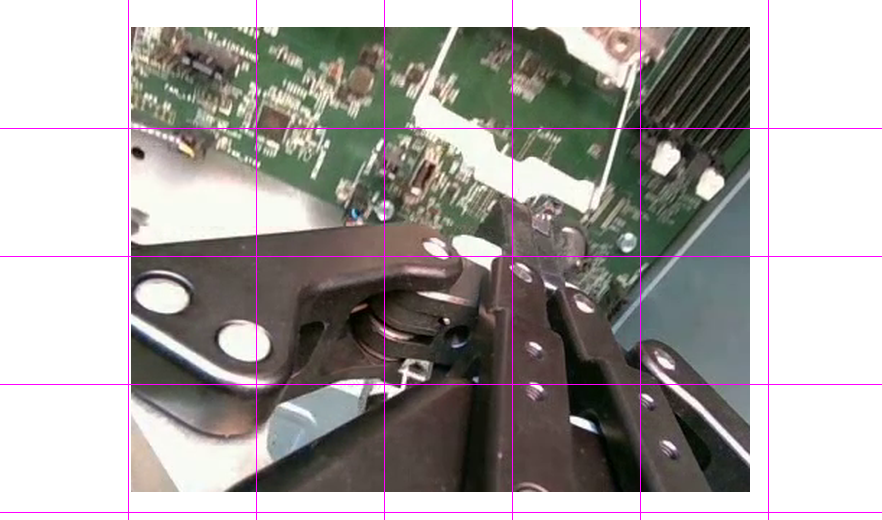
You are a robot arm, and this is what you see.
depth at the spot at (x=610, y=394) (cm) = 9.2
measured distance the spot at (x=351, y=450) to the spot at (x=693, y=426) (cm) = 6.9
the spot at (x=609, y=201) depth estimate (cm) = 22.7
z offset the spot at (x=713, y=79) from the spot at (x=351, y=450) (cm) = 13.0
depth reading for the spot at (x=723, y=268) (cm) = 20.1
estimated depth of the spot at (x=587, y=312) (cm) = 12.3
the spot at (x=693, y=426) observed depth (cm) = 10.3
